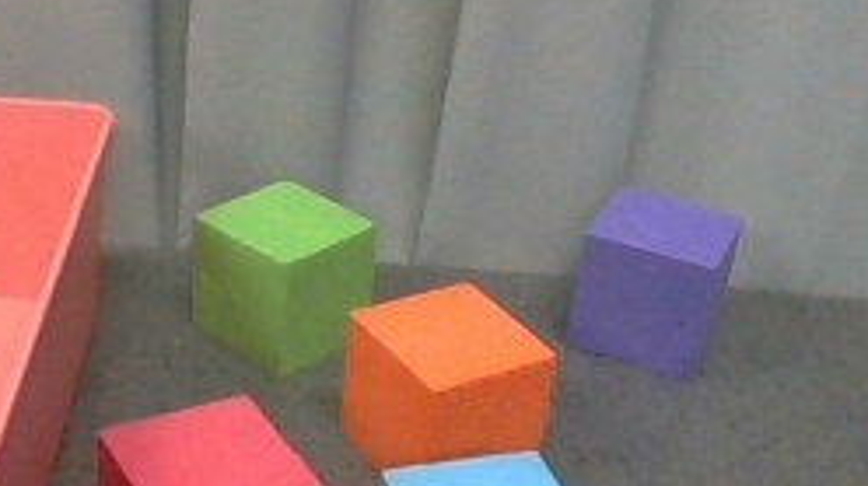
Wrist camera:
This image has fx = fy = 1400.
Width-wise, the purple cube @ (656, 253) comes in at 2.6 inches.
